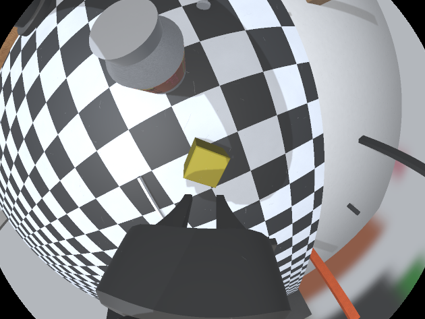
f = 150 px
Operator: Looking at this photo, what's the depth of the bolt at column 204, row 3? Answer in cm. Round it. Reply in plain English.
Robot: Approximately 9 cm.
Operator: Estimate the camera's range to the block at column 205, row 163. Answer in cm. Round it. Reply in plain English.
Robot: Roughly 13 cm.
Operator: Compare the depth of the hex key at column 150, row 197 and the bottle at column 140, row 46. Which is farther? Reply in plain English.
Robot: Looks like the hex key.
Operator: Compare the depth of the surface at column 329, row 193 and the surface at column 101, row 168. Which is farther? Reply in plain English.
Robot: I think the surface at column 329, row 193.
